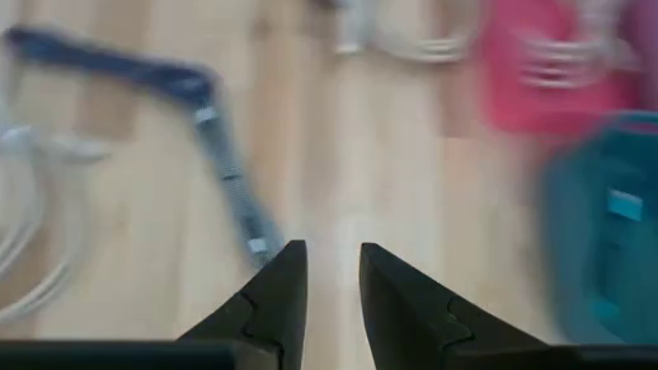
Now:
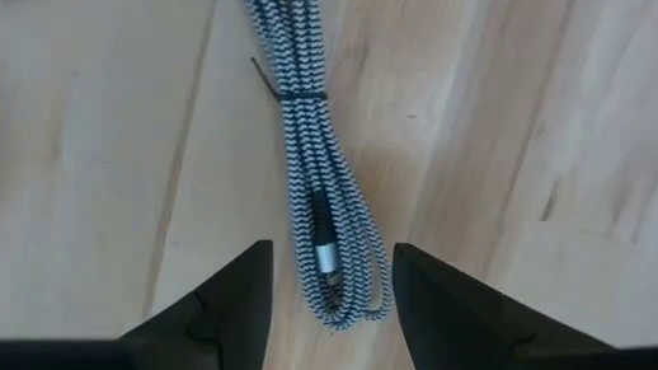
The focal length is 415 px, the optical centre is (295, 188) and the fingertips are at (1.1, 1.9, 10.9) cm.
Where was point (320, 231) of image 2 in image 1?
[247, 233]
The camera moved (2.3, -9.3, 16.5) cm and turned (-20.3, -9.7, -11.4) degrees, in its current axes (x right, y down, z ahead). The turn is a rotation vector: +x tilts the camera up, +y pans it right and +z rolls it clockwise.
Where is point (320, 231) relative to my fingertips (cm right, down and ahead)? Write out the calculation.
Match in image 1: (247, 233)
Lens distortion: small
Corrected for the turn = (247, 233) rotated by (20.3, 9.7, 11.4) degrees = (324, 81)
Shift in y = 81 − 231 = -150 px
Pixels from centre = 81 − 188 = -107 px
Depth = (focal length × move down − pixels from centre × move ahead) / shift = (415 × (-9.3) − (-107) × 16.5) / (-150) = (-3859.5 − (-1765.5)) / (-150) = -2094 / (-150) = 14.0 cm
Right of the camera = (x − centre x) × depth / focal length = (320 − 295) × 14.0 / 415 = 0.8 cm
Down from the camera = (y − centre y) × depth / focal length = (231 − 188) × 14.0 / 415 = 1.5 cm
Offset = (right, down, depth) − fingertips = (0.8, 1.5, 14.0) − (1.1, 1.9, 10.9) = (-0.3, -0.4, 3.1) cm
Between the fingers? no
